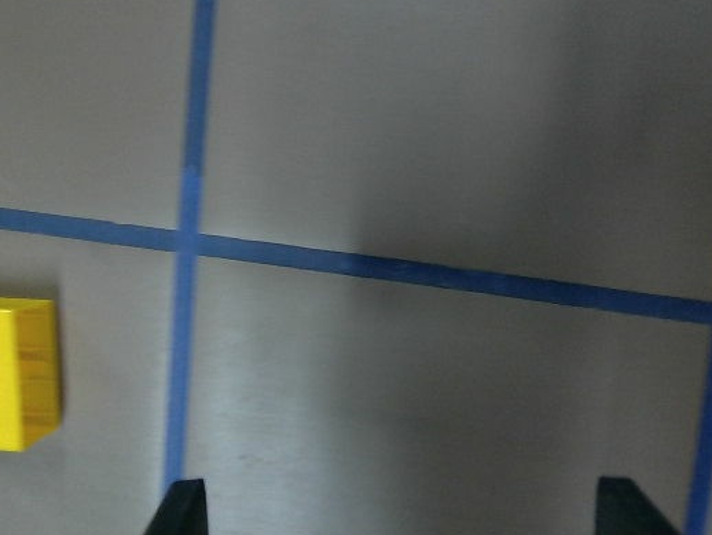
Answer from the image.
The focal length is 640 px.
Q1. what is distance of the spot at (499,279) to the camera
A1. 28.5 centimetres

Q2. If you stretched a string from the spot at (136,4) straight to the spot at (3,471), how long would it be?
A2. 23.4 centimetres

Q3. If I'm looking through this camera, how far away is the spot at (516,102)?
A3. 27.8 centimetres

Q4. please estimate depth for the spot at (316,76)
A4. 28.3 centimetres

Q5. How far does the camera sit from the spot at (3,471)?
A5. 31.5 centimetres

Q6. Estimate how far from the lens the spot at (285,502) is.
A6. 30.4 centimetres

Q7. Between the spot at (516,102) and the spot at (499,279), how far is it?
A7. 7.8 centimetres

